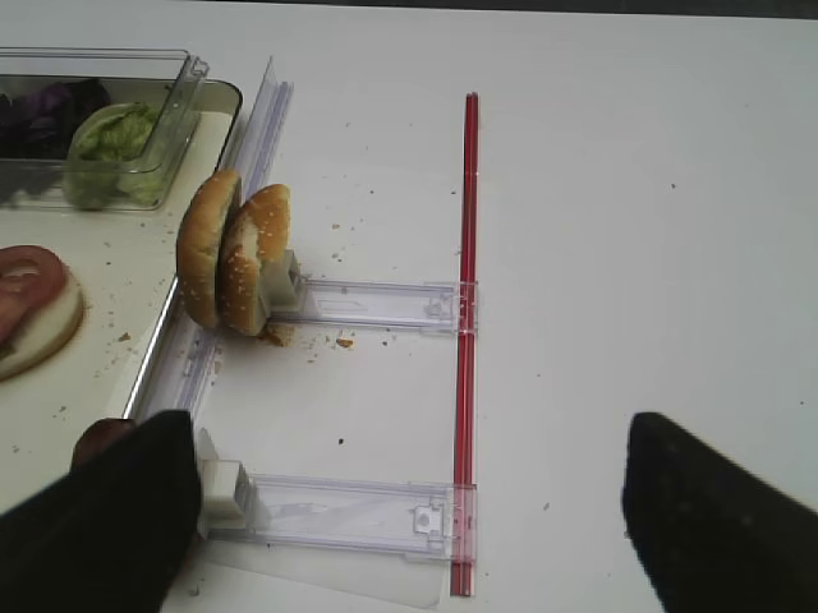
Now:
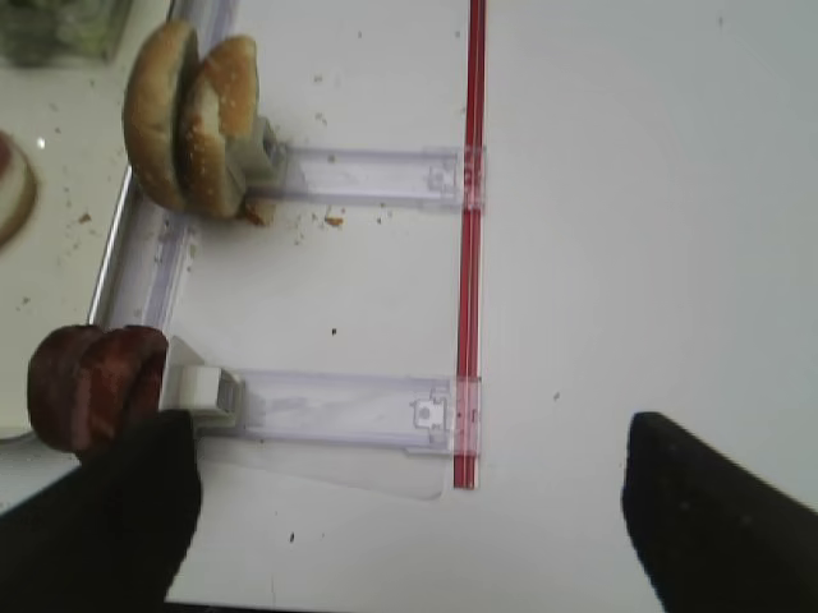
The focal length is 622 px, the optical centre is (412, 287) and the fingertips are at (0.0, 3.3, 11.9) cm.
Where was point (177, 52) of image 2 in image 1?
[228, 193]
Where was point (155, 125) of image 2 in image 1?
[205, 249]
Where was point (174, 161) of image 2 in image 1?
[215, 281]
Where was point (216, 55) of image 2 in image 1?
[257, 198]
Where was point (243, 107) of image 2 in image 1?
[278, 238]
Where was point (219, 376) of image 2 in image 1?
[238, 470]
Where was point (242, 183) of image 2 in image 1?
[267, 307]
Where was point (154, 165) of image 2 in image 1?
[199, 282]
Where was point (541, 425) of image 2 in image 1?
[533, 534]
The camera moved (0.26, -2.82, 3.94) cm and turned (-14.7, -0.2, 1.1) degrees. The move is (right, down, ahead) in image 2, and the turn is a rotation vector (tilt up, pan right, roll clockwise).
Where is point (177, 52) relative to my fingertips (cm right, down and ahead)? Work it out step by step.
Match in image 1: (228, 193)
Lens distortion: small
Corrected for the turn = (228, 193) rotated by (14.7, 0.2, -1.1) degrees = (213, 23)
Parallax in x = 213 - 177 = 36 px
Pixels from centre = 213 - 412 = -199 px
Depth = (focal length · move right - pixels from centre · move ahead) / parallax = (622 · 0.26 - (-199) · 3.94) / 36 = (161.72 - (-784.06)) / 36 = 945.78 / 36 = 26.3 cm
Right of the camera ≈ -9.8 cm
Down from the camera ≈ -9.8 cm
From the fingertips = (right, down, depth) - fingertips = (-9.8, -9.8, 26.3) - (0.0, 3.3, 11.9) = (-9.8, -13.1, 14.4) cm
If I closed now, would that point be between the fingertips? no
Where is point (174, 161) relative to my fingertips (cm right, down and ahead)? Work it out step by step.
Match in image 1: (215, 281)
Lens distortion: small
Corrected for the turn = (215, 281) rotated by (14.7, 0.2, -1.1) degrees = (209, 121)
Parallax in y = 121 - 161 = -40 px
Pixels from centre = 121 - 287 = -166 px
Depth = (focal length · move down - pixels from centre · move ahead) / parallax = (622 · (-2.82) - (-166) · 3.94) / (-40) = (-1754.04 - (-654.04)) / (-40) = -1100 / (-40) = 27.5 cm
Right of the camera = (x - centre x) · depth / focal length = (174 - 412) · 27.5 / 622 = -10.5 cm
Down from the camera = (y - centre y) · depth / focal length = (161 - 287) · 27.5 / 622 = -5.6 cm
From the fingertips = (right, down, depth) - fingertips = (-10.5, -5.6, 27.5) - (0.0, 3.3, 11.9) = (-10.5, -8.9, 15.6) cm
If I closed now, would that point be between the fingertips? no
